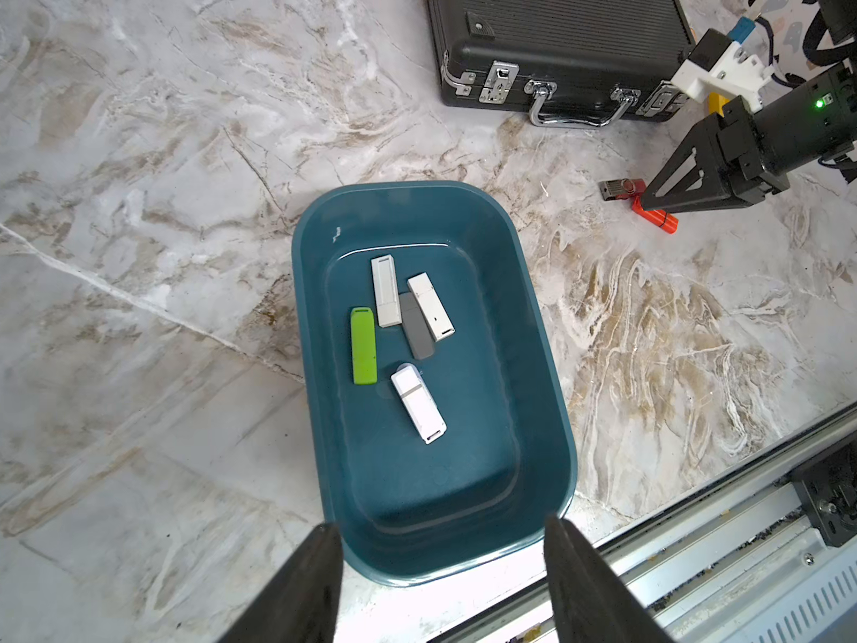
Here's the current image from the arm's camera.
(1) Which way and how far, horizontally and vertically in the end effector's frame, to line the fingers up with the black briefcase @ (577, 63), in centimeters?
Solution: Move 12.9 cm to the right and 14.8 cm up.
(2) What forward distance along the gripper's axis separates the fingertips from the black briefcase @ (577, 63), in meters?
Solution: That'd be 0.361 m.
